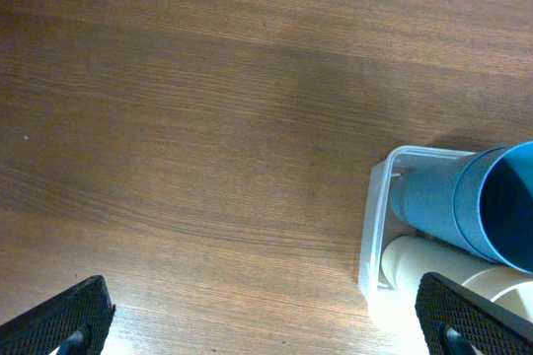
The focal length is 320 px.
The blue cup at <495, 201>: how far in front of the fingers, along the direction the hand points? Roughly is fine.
Approximately 0.17 m.
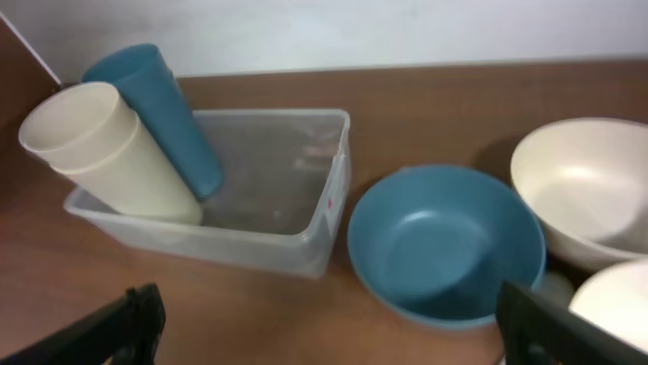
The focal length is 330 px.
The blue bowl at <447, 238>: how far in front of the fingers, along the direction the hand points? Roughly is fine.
Approximately 0.23 m.
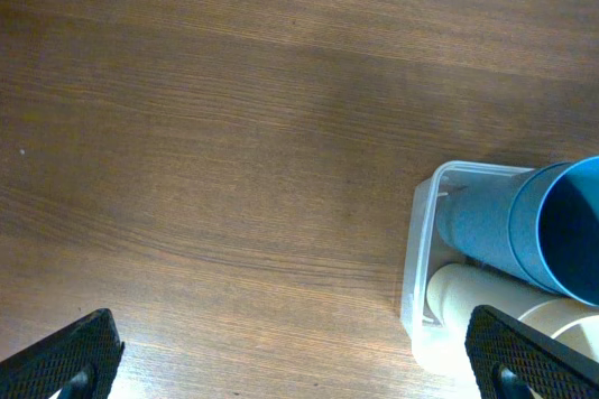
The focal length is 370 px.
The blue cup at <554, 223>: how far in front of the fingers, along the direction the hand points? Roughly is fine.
Approximately 0.18 m.
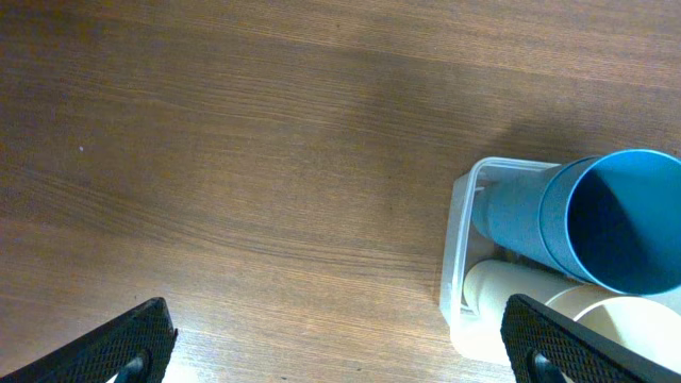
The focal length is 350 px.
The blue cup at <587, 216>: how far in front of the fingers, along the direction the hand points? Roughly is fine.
Approximately 0.19 m.
